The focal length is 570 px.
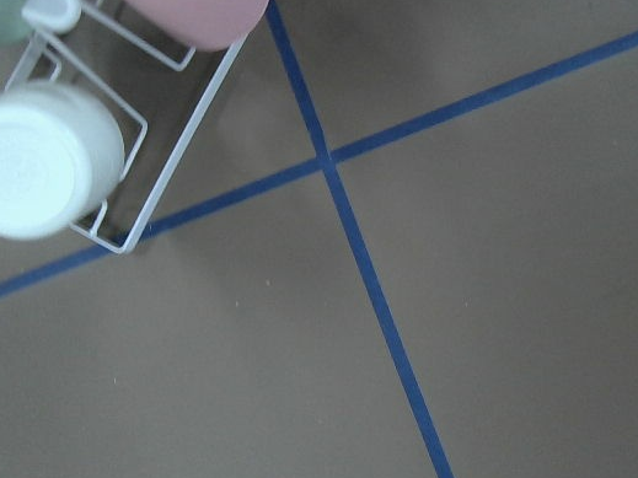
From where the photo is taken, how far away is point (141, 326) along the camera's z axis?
0.395 meters

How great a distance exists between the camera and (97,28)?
391mm

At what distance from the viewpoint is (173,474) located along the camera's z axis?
0.397 meters

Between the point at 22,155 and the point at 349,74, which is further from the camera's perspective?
the point at 349,74

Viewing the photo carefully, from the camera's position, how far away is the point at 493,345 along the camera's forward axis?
379mm

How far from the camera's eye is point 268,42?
383 millimetres

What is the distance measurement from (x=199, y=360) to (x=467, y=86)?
25.8 cm

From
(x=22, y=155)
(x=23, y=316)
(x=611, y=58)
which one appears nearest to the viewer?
(x=22, y=155)

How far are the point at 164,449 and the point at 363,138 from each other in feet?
0.826

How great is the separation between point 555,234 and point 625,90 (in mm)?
104

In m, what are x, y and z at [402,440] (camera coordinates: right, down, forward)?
(0.056, 0.136, 0.385)

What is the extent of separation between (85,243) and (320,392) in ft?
0.622

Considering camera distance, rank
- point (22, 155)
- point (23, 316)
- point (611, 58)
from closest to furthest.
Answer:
point (22, 155) < point (611, 58) < point (23, 316)

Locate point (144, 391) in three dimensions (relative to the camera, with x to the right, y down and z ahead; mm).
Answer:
(-119, 104, 396)

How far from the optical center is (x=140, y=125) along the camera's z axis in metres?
0.390

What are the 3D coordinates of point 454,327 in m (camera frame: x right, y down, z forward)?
(0.090, 0.059, 0.381)

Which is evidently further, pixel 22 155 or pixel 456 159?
pixel 456 159

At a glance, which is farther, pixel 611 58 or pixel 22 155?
pixel 611 58

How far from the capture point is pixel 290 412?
1.279 feet

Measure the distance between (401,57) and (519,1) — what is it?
0.085 meters

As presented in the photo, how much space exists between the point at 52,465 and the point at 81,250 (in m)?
0.151

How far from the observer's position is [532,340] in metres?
0.377

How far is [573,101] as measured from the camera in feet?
1.215
